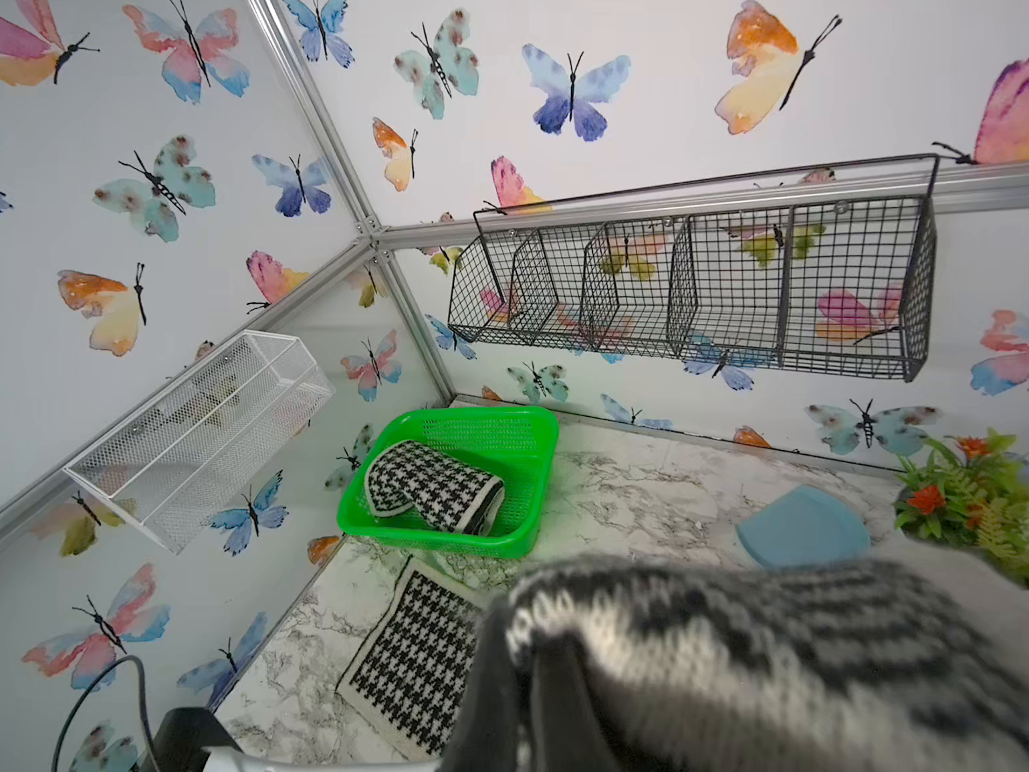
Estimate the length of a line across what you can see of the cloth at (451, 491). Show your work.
True span: about 24.8 cm
Edge pixels: (366, 472), (501, 502)
Span in the image = sqrt((501 - 366)^2 + (502 - 472)^2) = 138 px
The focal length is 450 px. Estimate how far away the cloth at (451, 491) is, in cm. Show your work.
Distance from the camera = focal length * true span / span in the image = 450 * 24.8 / 138 = 80.9 cm
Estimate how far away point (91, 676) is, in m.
0.606
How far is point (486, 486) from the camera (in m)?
0.738
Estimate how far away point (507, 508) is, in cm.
79.0
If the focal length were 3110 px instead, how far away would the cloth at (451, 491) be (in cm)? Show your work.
Distance from the camera = focal length * true span / span in the image = 3110 * 24.8 / 138 = 558.9 cm
